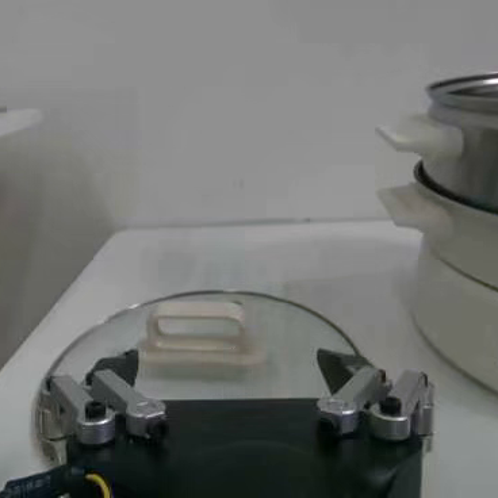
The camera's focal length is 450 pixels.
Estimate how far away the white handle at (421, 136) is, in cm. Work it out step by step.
Physical size ≈ 5.8 cm
Edges: (391, 126), (462, 150)
Apparent size = √((462 − 391)² + (150 − 126)²) = 75 px
Depth = focal length × physical size / apparent size = 450 × 5.8 / 75 = 34.8 cm
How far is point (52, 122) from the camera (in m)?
0.693
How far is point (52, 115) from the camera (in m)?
0.689
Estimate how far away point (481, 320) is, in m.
0.326
